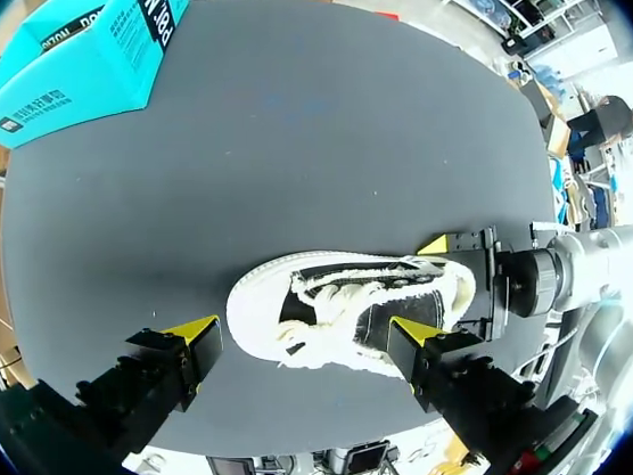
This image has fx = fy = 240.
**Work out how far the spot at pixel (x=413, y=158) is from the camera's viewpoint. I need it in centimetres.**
Looks like 26.7 centimetres.

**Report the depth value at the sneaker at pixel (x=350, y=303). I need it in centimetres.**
That's 16.4 centimetres.

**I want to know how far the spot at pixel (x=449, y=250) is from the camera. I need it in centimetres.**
About 24.4 centimetres from the camera.

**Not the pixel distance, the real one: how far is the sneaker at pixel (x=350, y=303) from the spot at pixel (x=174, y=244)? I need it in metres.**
I'd say 0.173 metres.

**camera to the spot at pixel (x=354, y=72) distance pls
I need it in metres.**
Close to 0.253 metres.

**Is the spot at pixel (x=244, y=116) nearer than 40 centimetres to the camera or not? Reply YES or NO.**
YES.

